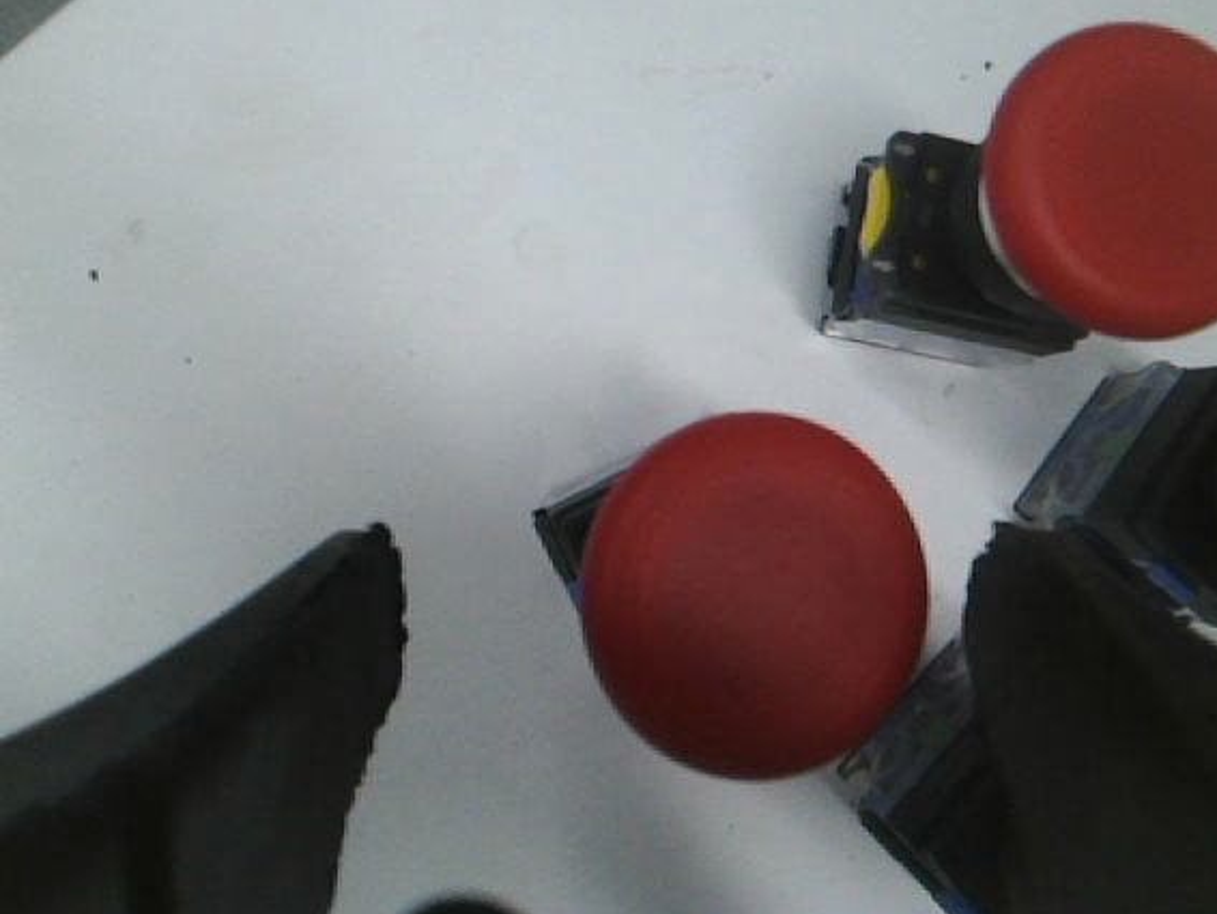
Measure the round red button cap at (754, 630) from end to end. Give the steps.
Real span: about 3.8 cm
Edge pixels: (754, 413), (754, 777)
Span in the image = 777 - 413 = 364 px
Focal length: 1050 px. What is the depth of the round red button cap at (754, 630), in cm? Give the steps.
Distance = focal length * real span / span in the image = 1050 * 3.8 / 364 = 11.0 cm
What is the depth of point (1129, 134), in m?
0.126
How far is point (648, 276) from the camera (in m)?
0.190
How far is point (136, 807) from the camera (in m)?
0.068
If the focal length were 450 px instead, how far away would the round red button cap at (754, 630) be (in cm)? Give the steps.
Distance = focal length * real span / span in the image = 450 * 3.8 / 364 = 4.7 cm
